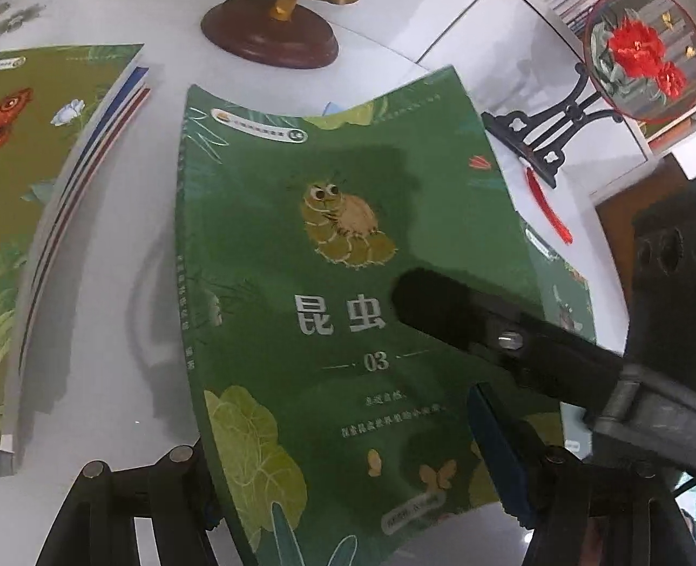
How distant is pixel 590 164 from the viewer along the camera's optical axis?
19.03 inches

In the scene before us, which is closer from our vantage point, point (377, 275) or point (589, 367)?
point (589, 367)

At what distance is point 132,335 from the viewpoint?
0.118 meters

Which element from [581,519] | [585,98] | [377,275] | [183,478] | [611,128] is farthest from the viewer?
[611,128]

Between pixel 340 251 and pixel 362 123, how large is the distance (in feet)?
0.271

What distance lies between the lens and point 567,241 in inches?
14.70

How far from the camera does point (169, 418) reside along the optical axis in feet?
0.371

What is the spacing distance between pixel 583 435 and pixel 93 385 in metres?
0.361

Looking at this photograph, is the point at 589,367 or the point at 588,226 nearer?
the point at 589,367

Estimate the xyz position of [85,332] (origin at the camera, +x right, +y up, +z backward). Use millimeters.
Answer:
(-113, -19, -107)

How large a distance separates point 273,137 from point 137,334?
11.6cm

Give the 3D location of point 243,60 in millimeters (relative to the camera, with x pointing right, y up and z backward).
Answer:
(-87, 180, -215)

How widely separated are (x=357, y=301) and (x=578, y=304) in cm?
29.7

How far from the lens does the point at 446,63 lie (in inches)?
14.34

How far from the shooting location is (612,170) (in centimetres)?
48.3

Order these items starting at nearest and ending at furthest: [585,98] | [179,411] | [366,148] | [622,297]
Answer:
[179,411] → [366,148] → [585,98] → [622,297]

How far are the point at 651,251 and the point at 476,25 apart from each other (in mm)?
357

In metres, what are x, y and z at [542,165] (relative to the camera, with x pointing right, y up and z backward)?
(0.281, 0.177, -0.405)

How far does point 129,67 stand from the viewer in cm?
13.2

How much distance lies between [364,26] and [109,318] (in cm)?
40.8

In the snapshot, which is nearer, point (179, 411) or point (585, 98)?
point (179, 411)

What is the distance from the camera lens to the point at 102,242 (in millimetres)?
124

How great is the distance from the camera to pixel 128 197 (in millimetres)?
138
